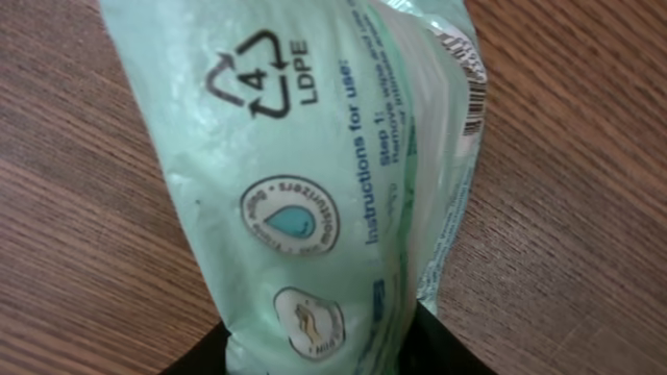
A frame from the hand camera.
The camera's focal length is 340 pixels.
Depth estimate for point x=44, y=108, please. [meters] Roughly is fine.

about 0.09 metres

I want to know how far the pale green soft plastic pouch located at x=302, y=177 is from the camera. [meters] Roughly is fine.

about 0.06 metres

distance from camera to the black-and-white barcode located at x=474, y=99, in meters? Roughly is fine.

about 0.09 metres

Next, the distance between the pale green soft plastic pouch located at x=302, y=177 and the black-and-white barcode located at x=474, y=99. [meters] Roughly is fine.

about 0.06 metres

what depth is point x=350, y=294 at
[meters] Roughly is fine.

about 0.07 metres

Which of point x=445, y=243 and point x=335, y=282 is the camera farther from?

point x=445, y=243

